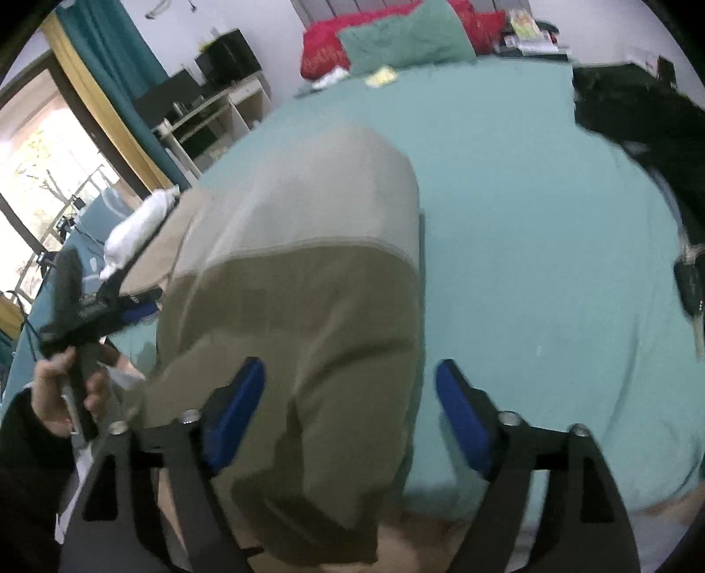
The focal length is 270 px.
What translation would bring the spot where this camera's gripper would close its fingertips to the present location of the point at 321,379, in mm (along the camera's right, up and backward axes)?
(-18, -12, -18)

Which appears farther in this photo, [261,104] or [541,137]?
[261,104]

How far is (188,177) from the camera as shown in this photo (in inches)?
53.26

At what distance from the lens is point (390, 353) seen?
150 millimetres

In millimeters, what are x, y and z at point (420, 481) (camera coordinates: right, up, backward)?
(47, -128, -146)

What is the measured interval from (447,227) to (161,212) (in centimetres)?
55.4

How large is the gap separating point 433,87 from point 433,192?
0.521 metres

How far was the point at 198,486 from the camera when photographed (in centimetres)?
4.4

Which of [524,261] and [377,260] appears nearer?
[377,260]

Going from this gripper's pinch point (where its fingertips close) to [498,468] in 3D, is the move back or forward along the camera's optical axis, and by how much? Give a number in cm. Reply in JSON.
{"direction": "back", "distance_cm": 7.8}

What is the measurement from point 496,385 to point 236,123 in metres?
2.021

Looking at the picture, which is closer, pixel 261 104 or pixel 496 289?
pixel 496 289

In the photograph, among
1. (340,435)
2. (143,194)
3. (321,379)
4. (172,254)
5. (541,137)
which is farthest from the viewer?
(143,194)

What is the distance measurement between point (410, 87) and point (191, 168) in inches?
54.07

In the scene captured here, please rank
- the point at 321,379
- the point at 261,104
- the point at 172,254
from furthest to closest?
the point at 261,104
the point at 172,254
the point at 321,379

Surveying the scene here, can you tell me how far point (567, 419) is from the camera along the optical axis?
129mm

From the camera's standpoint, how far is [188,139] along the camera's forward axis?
1.415m

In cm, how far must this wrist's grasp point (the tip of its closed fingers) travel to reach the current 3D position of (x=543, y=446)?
9.3

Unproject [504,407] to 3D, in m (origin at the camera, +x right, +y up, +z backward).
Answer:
(0.108, -0.081, -0.156)

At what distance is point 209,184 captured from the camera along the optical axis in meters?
0.704

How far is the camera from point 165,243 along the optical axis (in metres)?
0.442

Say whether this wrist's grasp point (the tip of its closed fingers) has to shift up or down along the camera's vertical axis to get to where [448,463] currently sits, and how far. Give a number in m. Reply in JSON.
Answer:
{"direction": "down", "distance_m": 0.079}

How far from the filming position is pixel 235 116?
143.0cm

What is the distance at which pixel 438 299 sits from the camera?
8.89 inches

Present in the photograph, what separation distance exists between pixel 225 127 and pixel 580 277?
2.138 m

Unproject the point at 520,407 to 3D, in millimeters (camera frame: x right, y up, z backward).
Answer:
(119, -81, -151)

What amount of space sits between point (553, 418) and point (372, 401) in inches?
5.23
